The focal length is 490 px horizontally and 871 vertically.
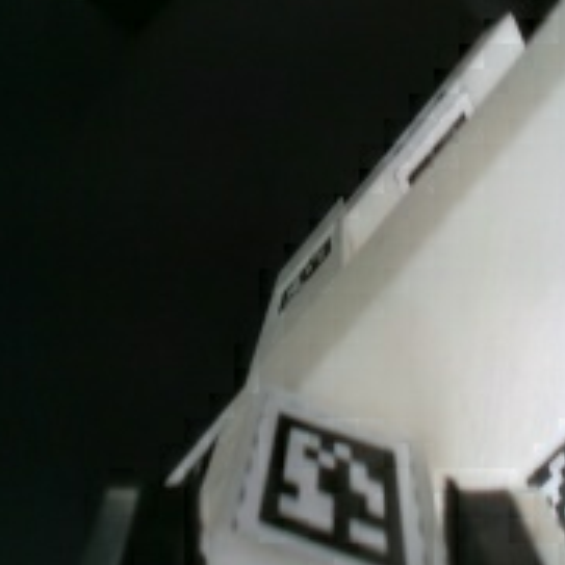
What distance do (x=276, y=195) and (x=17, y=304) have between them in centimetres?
11.2

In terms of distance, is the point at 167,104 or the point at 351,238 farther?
the point at 167,104

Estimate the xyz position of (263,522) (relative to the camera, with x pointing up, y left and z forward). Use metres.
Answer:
(-0.017, 0.002, 0.062)

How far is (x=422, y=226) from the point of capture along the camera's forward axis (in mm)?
92

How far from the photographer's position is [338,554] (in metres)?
0.07

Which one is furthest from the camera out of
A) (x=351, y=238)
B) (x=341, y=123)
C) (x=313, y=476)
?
(x=341, y=123)

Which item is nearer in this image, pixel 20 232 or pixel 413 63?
pixel 413 63

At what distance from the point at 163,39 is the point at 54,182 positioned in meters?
0.06

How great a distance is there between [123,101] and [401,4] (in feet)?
0.35

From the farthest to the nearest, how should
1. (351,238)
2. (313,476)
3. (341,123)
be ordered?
(341,123)
(351,238)
(313,476)

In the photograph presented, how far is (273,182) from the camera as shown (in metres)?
0.19

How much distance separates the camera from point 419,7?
0.17 meters

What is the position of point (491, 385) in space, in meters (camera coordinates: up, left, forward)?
(-0.011, -0.039, 0.091)

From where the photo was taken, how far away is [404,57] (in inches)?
6.99

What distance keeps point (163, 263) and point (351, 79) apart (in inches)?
3.31

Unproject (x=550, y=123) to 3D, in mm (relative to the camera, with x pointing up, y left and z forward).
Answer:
(16, -47, 85)

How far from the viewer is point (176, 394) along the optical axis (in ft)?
0.67

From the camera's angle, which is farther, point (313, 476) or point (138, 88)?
point (138, 88)

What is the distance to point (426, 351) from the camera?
0.302 feet

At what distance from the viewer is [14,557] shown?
22.4 centimetres

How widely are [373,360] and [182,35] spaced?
123mm

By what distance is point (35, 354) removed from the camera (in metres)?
0.21

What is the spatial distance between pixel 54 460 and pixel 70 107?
8.6 cm
